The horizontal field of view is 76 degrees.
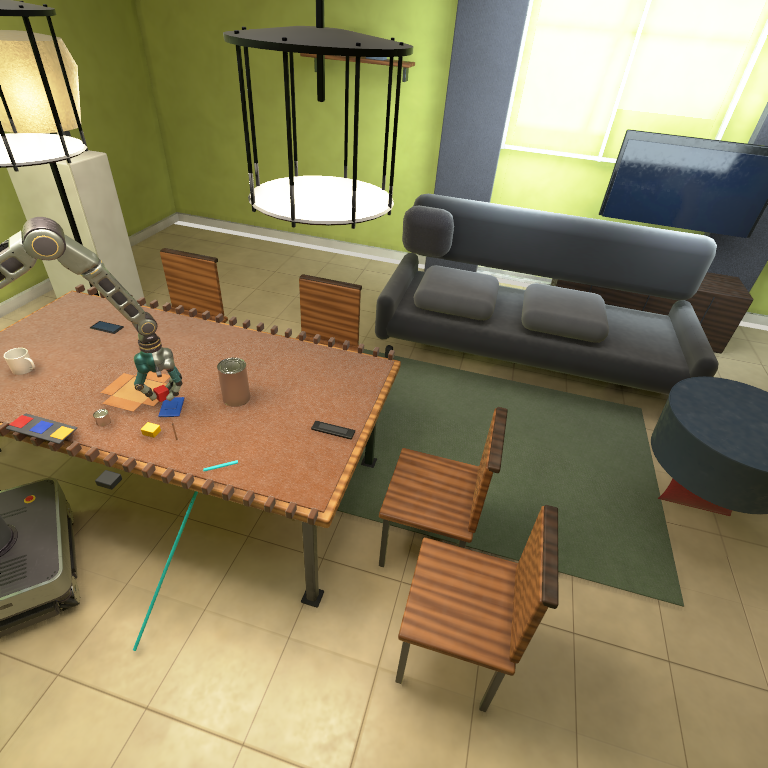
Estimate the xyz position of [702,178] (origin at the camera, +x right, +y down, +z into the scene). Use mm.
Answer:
(2465, -1591, 3788)

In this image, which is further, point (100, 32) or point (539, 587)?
point (100, 32)

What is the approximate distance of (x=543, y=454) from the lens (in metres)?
3.209

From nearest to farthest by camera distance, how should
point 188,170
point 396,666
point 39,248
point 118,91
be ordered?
point 39,248, point 396,666, point 118,91, point 188,170

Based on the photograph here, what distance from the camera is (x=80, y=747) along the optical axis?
184.1 cm

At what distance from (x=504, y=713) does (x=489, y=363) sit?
8.339ft

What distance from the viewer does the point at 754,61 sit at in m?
3.726

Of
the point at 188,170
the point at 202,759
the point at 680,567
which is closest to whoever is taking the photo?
the point at 202,759

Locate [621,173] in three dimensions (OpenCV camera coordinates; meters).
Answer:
(1.901, -1.684, 3.916)

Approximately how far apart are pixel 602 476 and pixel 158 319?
2847 millimetres

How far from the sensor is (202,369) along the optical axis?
2.456 m

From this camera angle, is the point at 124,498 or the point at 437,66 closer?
the point at 124,498

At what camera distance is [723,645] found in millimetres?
2305

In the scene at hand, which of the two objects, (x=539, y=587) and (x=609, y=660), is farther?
(x=609, y=660)

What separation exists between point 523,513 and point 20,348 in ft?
9.003

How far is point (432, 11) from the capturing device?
415.4 cm

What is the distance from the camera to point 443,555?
2.075 m

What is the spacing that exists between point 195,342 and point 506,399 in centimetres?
219.8

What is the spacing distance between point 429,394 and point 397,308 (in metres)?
0.695

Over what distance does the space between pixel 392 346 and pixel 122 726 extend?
278.0 cm

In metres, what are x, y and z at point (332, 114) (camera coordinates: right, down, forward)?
(-0.510, -2.670, 4.848)

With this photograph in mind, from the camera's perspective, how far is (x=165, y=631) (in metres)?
2.190

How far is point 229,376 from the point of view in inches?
84.41
